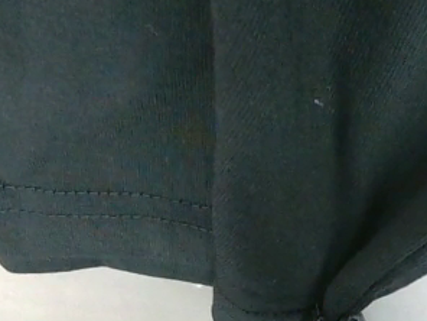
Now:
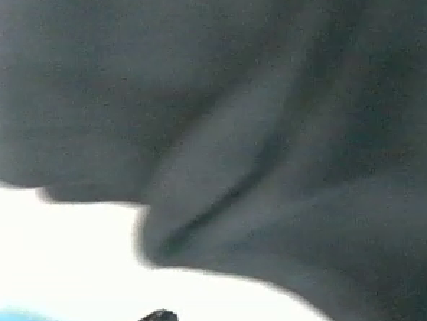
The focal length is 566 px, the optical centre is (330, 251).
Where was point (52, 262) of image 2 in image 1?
out of view
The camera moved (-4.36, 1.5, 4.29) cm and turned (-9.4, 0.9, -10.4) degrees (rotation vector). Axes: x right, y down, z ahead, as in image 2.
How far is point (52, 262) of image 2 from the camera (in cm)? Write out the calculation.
Same point in image 1: out of view, so can't triangulate
Depth by eye ~ 22.7 cm
